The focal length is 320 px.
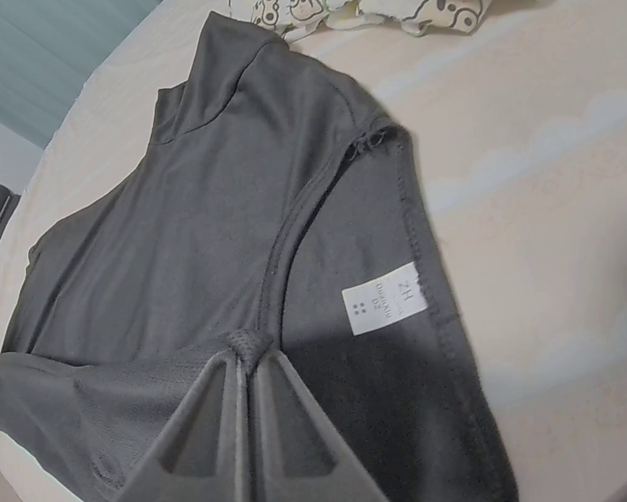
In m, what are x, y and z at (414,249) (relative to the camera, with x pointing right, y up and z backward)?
(0.042, 0.000, -0.134)

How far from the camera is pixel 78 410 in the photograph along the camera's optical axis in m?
0.18

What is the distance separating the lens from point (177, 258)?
0.680ft

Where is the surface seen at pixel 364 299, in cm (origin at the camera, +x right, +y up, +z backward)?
(2.2, -2.0, -13.8)

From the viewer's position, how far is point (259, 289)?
16.6 cm

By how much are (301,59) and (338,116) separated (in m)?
0.07

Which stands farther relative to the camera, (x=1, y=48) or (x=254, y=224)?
(x=1, y=48)

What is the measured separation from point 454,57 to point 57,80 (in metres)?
2.25

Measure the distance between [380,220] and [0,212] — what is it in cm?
259.6

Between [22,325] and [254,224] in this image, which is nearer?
[254,224]

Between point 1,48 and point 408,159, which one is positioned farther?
point 1,48

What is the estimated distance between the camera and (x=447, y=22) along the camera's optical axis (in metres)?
0.15

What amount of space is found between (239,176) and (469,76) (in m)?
0.15

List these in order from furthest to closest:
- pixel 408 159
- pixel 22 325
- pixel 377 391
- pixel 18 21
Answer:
pixel 18 21 → pixel 22 325 → pixel 408 159 → pixel 377 391

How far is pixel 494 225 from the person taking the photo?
123 millimetres

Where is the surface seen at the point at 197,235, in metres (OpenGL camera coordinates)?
(-0.077, 0.009, -0.205)

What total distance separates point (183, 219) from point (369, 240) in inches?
5.48

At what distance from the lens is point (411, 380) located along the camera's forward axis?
11.7cm

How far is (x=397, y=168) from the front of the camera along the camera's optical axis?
149 mm

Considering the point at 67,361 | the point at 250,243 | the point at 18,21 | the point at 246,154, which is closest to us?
the point at 250,243

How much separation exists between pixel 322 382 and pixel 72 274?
1.053 feet

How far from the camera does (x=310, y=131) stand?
176mm

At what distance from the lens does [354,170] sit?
0.531ft
